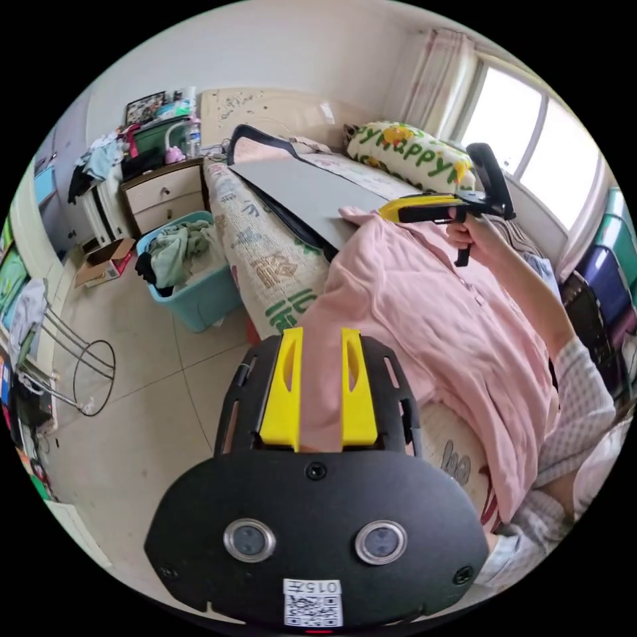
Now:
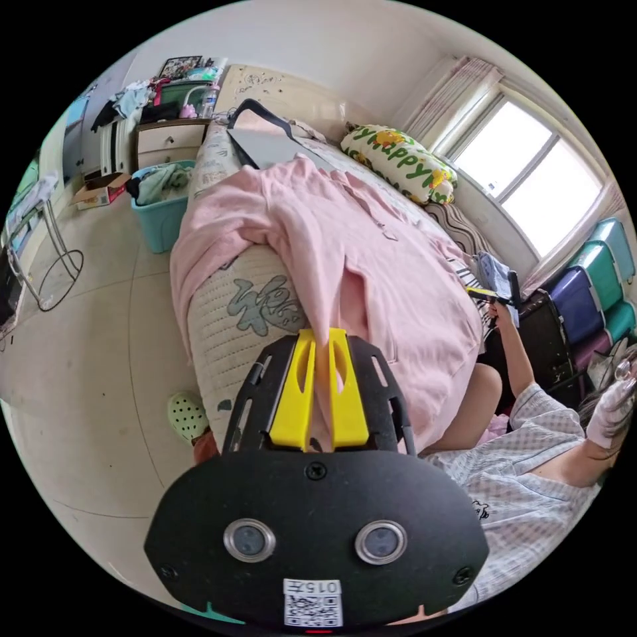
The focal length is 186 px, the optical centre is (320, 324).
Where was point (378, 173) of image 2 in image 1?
[396, 175]
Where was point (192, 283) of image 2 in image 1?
hidden
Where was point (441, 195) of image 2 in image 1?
[466, 187]
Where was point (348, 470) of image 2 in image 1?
on the gripper
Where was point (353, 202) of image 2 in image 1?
[437, 264]
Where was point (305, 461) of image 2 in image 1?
on the gripper
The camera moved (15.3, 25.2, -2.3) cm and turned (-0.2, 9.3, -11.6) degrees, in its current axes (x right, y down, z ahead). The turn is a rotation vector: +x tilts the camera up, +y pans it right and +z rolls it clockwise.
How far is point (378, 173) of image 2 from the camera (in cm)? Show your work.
Same point in image 1: (396, 175)
Lens distortion: too large to triangulate
Depth ~ 130.8 cm
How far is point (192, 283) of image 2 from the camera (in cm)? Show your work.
Same point in image 1: hidden, so can't triangulate
Depth ~ 21.3 cm
